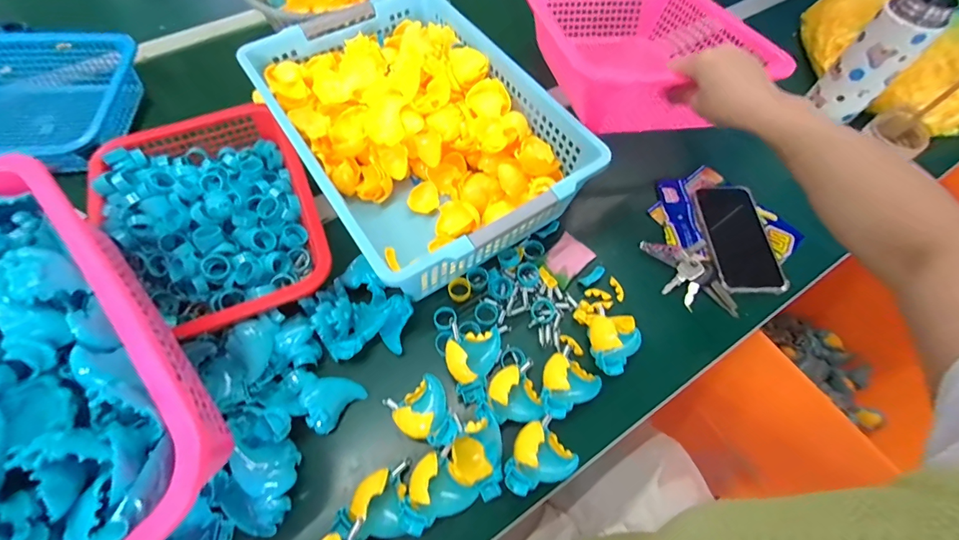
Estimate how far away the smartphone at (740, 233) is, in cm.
51.1
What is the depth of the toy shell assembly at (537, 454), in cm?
37.2
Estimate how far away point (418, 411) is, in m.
0.379
